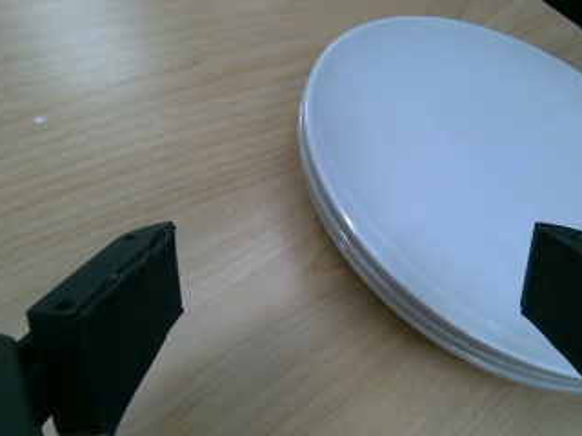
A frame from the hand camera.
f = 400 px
Prompt: I'm wondering how far pixel (250, 360) is from pixel (70, 189). I need it in inches.
Response: 3.8

Prompt: I'm wondering how far pixel (177, 153) is from pixel (326, 204). I need it in inches.
Response: 2.9

Prompt: I'm wondering how far pixel (93, 382) is from pixel (581, 329). I need it in inches.
Response: 3.6

